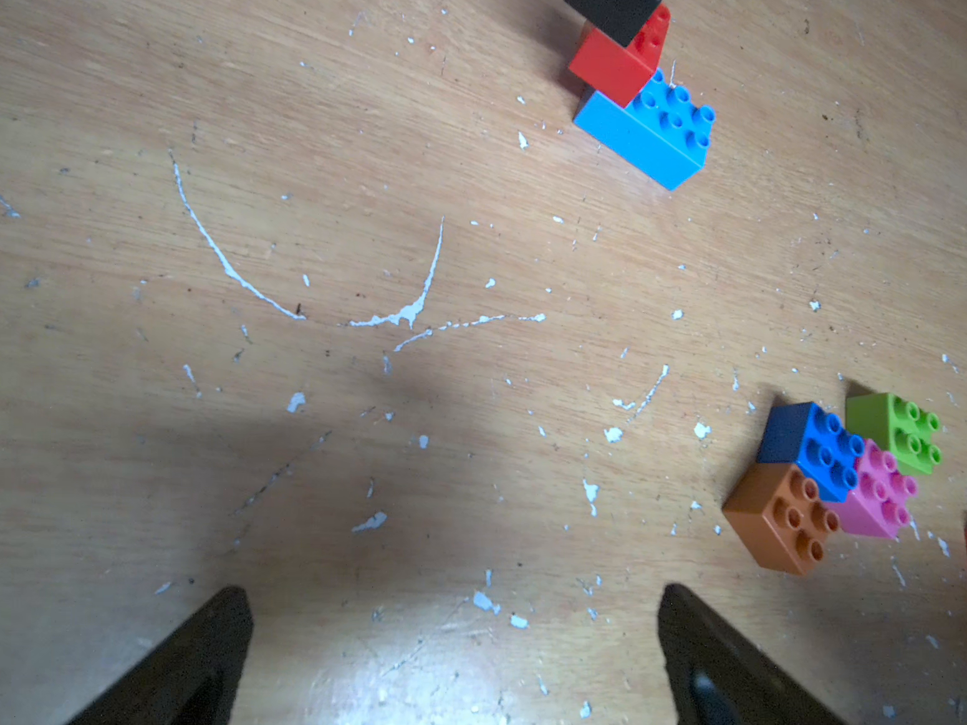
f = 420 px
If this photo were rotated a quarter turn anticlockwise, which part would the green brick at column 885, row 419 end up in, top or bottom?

top

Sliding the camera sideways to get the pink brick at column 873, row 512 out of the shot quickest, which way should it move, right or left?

left

